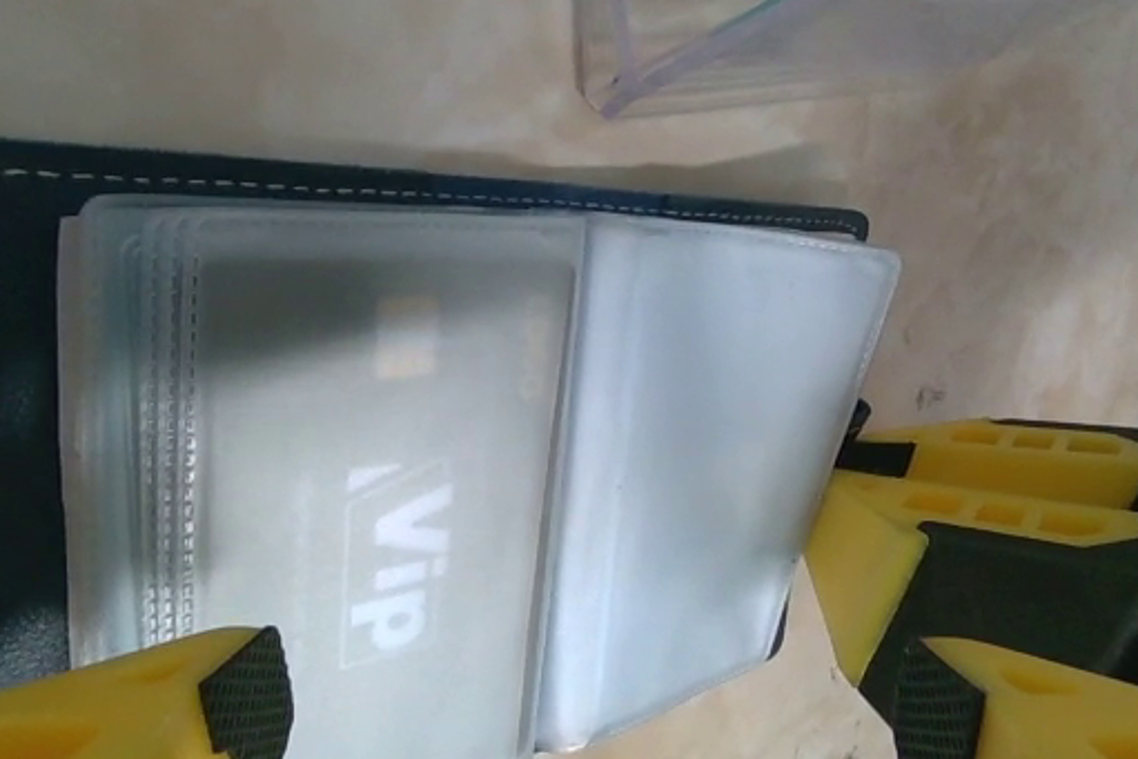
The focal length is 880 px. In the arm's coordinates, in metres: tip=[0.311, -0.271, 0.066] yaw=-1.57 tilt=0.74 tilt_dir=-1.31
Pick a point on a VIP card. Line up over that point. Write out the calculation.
VIP card: at (401, 550)
Spot straight below the gripper: (408, 542)
Offset right in the image ≈ -0.001 m
Offset up in the image ≈ -0.001 m
Image right, in the arm's axes = (cos(yaw), sin(yaw)) = (cos(-1.57), sin(-1.57)) = (0.001, -1.000)
Image up, in the arm's axes = (-sin(yaw), cos(yaw)) = (1.000, 0.001)
Move = offset right × image right + offset up × image up = -0.001 × (0.001, -1.000) + (-0.001) × (1.000, 0.001) = (-0.001, 0.001) m
Target = tip + move = (0.311, -0.271) + (-0.001, 0.001) = (0.310, -0.270) m
Length of the move = √((-0.001)² + 0.001²) = 0.001 m
Lined up to begin with (within 0.02 m)? 0.001 < 0.02, so yes
